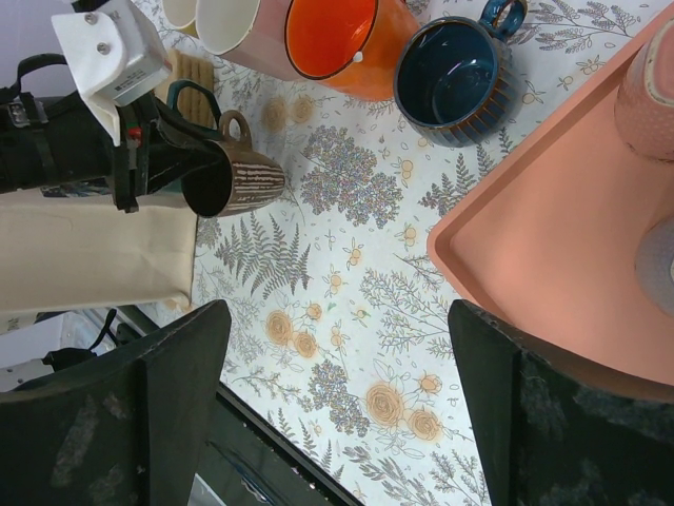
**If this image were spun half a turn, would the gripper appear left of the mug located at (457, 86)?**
no

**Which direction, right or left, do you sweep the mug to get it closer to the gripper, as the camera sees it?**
left

